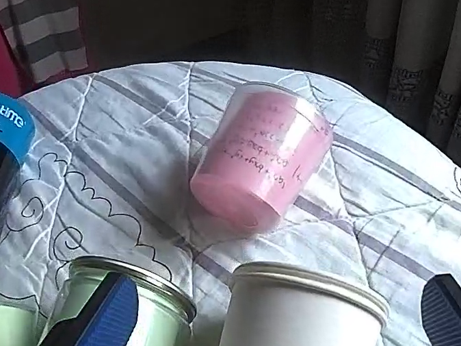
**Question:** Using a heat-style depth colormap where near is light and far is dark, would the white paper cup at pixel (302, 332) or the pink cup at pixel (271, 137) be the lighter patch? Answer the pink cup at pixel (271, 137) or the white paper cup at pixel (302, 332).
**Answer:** the white paper cup

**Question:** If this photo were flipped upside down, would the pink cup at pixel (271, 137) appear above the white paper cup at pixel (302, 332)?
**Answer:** no

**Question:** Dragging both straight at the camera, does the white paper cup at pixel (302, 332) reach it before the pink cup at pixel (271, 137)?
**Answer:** yes

